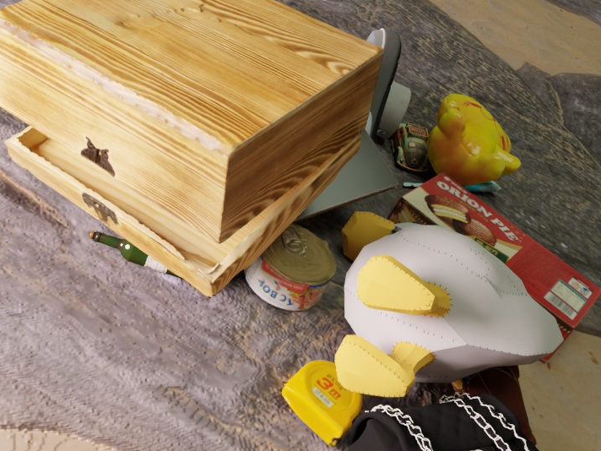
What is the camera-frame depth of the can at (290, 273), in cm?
77.0
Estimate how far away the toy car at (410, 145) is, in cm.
109.5
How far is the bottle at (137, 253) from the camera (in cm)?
71.9
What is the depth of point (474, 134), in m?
1.055
